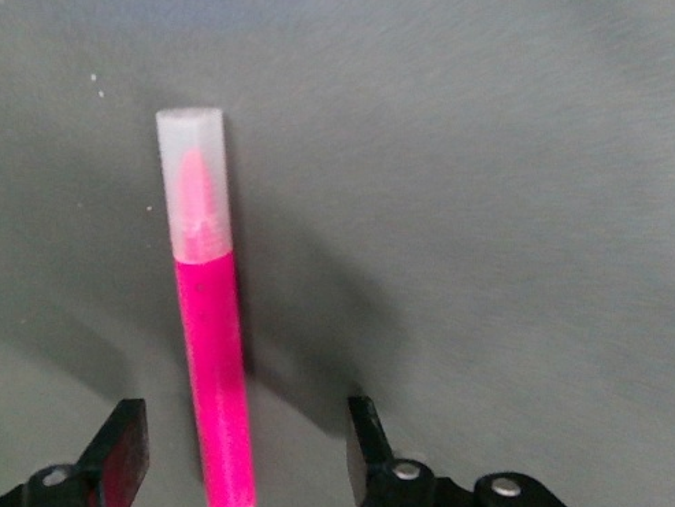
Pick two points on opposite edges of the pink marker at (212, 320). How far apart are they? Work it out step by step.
Physical size ≈ 1.6 cm
Endpoints: (182, 324), (240, 317)
Size in the image = √((240 − 182)² + (324 − 317)²) = 58 px
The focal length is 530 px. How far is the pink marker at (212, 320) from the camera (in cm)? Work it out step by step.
Distance from the camera = focal length × physical size ÷ size in the image = 530 × 1.6 ÷ 58 = 14.6 cm
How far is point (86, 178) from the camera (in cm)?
14.1
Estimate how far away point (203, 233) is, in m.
0.132
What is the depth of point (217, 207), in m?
0.132
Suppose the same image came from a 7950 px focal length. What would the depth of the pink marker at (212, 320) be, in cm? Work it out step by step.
Distance from the camera = focal length × physical size ÷ size in the image = 7950 × 1.6 ÷ 58 = 219.3 cm
